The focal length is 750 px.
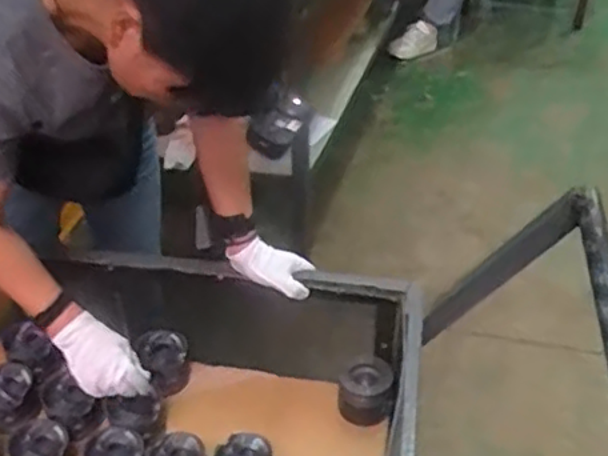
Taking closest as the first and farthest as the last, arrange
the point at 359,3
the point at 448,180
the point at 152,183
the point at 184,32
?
1. the point at 184,32
2. the point at 152,183
3. the point at 359,3
4. the point at 448,180

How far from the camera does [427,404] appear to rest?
176.7 cm

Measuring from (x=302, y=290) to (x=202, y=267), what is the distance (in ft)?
0.533

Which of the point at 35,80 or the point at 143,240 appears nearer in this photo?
the point at 35,80

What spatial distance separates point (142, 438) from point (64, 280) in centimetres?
29.6

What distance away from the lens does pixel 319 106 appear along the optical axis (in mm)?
2090

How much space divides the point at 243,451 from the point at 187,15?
25.94 inches

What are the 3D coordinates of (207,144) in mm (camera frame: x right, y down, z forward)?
(-139, -120, 1075)

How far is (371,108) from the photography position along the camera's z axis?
8.425 feet

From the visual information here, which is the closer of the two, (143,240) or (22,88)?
(22,88)

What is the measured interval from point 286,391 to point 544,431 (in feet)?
2.712

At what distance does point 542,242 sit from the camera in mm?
1023

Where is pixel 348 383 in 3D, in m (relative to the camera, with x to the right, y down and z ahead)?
(0.071, 0.246, 1.191)

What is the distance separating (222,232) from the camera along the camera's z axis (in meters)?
1.147

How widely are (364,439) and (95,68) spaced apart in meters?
0.670

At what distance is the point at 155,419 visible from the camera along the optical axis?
117.5 centimetres

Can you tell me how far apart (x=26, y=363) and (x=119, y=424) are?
8.67 inches

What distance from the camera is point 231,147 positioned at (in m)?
1.086

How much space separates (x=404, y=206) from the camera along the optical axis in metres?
2.491

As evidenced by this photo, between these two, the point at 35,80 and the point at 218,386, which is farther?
the point at 218,386

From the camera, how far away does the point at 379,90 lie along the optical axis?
2624mm

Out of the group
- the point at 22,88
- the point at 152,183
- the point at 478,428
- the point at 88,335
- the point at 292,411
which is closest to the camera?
the point at 22,88

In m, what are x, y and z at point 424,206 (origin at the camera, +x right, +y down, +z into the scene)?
(0.399, -0.073, 2.494)
